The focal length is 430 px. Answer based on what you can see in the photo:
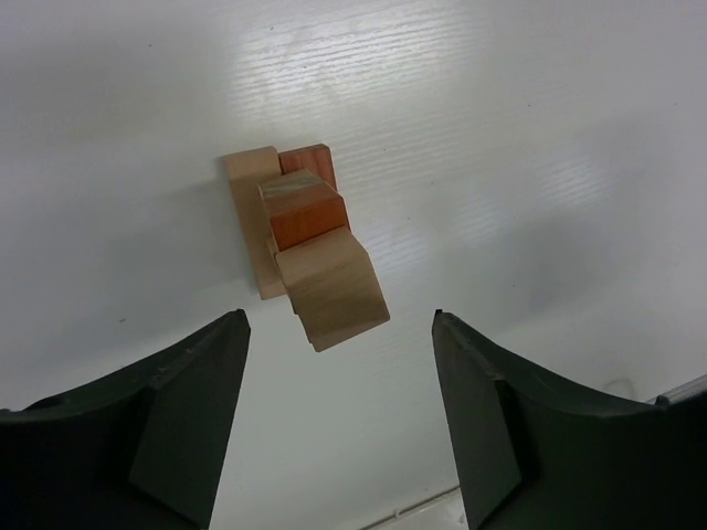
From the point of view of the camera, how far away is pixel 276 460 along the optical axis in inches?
13.44

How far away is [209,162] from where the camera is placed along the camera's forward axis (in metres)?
0.245

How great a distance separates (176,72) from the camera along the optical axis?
0.224m

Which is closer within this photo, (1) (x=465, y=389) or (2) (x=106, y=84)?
(1) (x=465, y=389)

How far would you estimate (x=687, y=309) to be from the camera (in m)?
0.422

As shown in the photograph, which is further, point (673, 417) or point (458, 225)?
point (458, 225)

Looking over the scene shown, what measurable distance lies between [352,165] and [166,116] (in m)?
0.109

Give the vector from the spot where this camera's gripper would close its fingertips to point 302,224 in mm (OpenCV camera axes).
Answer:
(-15, -34, 18)

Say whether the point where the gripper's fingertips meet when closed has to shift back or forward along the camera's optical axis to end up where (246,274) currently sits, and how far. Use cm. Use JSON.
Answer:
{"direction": "forward", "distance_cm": 12.7}

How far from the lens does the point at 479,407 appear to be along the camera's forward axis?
0.090 meters

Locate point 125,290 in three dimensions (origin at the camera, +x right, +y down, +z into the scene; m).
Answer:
(-0.139, 0.015, 0.258)

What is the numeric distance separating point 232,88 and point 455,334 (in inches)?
7.52

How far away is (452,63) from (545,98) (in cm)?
7.5

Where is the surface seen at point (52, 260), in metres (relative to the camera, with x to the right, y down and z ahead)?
(-0.171, -0.003, 0.240)

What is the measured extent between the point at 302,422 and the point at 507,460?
11.14 inches

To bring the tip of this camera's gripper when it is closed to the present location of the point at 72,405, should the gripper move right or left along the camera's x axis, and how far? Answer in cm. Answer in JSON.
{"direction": "left", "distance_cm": 4.0}

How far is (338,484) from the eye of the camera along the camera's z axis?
14.62 inches

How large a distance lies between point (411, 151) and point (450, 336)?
0.185m

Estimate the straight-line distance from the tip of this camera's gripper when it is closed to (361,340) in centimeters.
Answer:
17.7

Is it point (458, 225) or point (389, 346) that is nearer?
point (458, 225)

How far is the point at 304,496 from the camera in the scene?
1.198 ft

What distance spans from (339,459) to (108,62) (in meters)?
0.321

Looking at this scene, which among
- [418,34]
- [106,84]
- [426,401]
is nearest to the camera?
[106,84]

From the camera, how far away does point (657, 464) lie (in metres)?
0.043

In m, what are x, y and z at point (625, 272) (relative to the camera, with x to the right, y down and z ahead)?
(0.235, 0.006, 0.377)

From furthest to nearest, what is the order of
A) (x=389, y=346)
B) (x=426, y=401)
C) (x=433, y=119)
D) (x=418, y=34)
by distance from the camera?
1. (x=426, y=401)
2. (x=389, y=346)
3. (x=433, y=119)
4. (x=418, y=34)

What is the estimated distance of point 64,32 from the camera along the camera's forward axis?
0.205 metres
